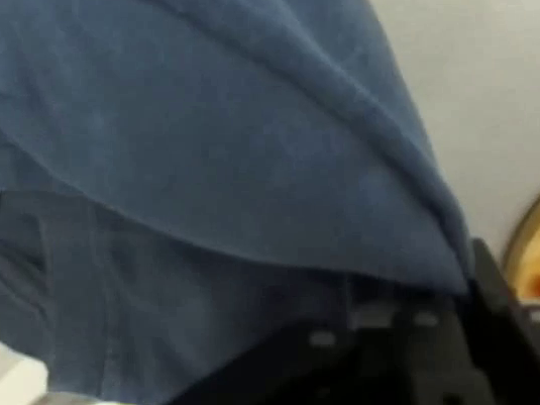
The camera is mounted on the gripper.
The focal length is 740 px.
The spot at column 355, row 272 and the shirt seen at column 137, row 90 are 61 millimeters apart.
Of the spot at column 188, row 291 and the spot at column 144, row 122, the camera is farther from the spot at column 188, row 291.
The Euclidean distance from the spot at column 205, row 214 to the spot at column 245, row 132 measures 22 millimeters.
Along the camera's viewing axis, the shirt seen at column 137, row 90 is 160 millimeters out.
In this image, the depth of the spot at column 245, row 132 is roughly 154 millimeters.
